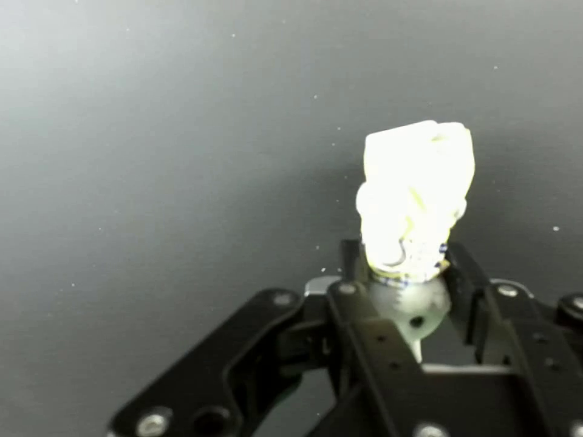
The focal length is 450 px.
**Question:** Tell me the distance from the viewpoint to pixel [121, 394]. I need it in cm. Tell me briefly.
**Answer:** From where the picture was taken, pixel [121, 394] is about 28.6 cm away.

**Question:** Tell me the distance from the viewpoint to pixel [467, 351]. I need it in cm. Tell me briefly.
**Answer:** From where the picture was taken, pixel [467, 351] is about 24.5 cm away.

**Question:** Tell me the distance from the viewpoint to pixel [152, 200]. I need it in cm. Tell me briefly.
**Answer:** From where the picture was taken, pixel [152, 200] is about 24.2 cm away.

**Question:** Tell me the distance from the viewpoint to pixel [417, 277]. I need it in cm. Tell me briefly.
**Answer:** From where the picture was taken, pixel [417, 277] is about 15.2 cm away.

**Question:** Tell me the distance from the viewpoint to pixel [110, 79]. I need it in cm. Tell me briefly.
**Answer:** From where the picture was taken, pixel [110, 79] is about 22.5 cm away.

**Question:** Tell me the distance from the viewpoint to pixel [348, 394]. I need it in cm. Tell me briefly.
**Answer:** From where the picture was taken, pixel [348, 394] is about 9.0 cm away.

